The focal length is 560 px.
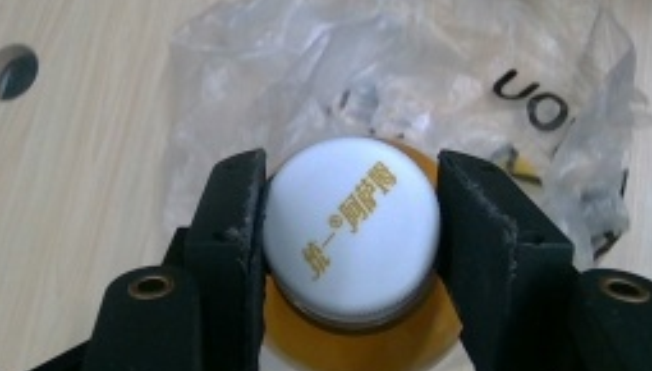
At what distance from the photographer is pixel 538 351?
0.08 m

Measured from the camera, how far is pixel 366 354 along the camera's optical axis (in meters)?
0.10

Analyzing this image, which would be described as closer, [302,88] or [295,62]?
[302,88]

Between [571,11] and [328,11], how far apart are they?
0.17m

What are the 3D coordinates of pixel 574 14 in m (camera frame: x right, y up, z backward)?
(0.172, 0.119, -0.385)

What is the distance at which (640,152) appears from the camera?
361 mm

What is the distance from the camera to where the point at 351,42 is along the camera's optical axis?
1.192 ft

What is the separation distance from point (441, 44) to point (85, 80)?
270 mm

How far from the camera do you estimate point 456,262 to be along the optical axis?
93mm

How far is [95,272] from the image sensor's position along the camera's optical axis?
1.258 ft

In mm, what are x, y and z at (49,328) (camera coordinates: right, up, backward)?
(-190, -99, -378)

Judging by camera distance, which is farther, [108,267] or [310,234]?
[108,267]

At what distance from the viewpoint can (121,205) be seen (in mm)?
393

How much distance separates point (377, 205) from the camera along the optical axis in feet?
0.29

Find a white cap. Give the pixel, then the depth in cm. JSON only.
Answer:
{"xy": [351, 228], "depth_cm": 8.8}

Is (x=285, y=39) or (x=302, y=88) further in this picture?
(x=285, y=39)

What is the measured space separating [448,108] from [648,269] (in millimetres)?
155
